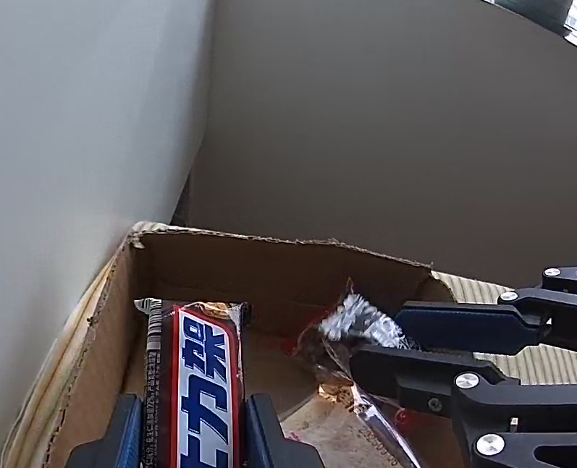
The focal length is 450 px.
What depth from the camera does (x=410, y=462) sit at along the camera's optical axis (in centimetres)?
16.4

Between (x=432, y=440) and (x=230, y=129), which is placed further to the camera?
(x=230, y=129)

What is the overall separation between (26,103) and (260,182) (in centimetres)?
61.4

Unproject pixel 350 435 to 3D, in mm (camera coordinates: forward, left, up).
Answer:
(169, -28, -81)

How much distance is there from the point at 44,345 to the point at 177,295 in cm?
7.5

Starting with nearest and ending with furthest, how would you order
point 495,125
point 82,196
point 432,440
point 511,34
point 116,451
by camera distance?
1. point 116,451
2. point 432,440
3. point 82,196
4. point 511,34
5. point 495,125

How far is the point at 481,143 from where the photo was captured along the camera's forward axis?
2.271 feet

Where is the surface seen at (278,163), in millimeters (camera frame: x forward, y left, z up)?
(734, 15, 117)

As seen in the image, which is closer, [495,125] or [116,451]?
[116,451]

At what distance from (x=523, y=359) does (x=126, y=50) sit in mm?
339

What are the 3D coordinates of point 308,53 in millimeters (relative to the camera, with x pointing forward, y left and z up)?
(621, -39, 265)

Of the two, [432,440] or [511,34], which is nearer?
[432,440]

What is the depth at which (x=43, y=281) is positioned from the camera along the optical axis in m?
0.187

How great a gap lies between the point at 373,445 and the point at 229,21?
1.939 feet

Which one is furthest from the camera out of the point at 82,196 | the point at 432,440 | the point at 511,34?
the point at 511,34

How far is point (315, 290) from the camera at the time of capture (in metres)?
0.235

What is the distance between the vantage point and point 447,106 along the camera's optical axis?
660mm

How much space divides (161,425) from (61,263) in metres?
0.142

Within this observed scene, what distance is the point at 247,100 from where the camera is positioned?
26.29 inches

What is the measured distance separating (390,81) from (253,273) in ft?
1.696

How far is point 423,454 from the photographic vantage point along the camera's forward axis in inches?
7.51

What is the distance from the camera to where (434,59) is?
617 millimetres

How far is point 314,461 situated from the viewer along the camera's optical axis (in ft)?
0.281
